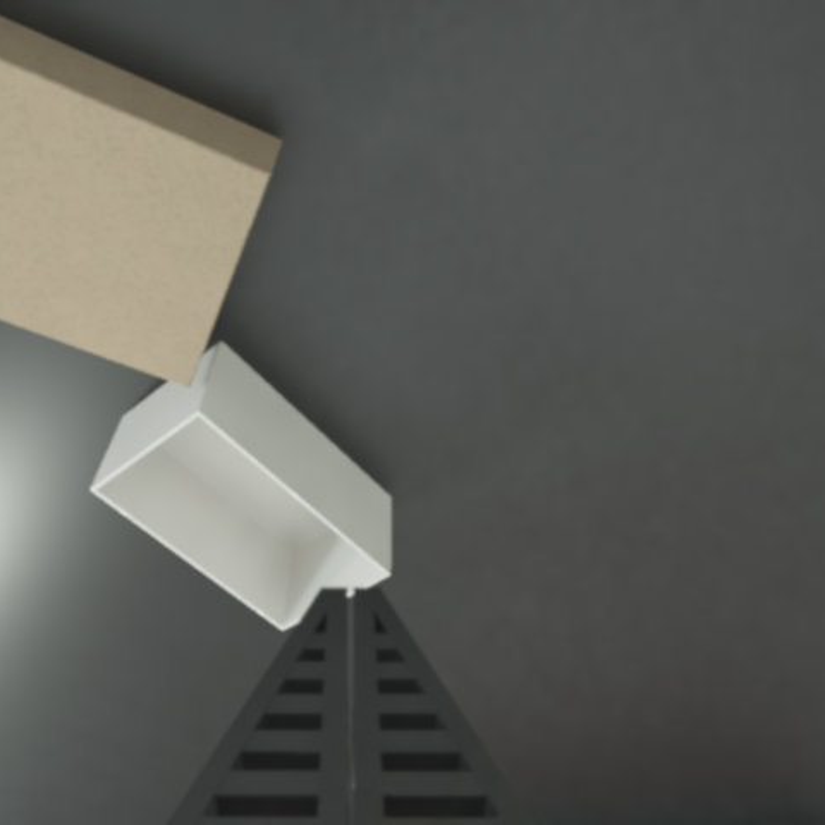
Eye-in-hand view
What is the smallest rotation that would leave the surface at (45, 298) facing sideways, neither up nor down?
90 deg
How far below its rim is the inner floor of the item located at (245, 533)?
0.060 m
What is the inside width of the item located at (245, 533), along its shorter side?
0.079 m
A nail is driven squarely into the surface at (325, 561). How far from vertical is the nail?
90 deg
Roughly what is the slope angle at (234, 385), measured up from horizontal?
90 deg
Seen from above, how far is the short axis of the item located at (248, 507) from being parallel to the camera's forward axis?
52 deg
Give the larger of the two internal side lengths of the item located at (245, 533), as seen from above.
0.142 m
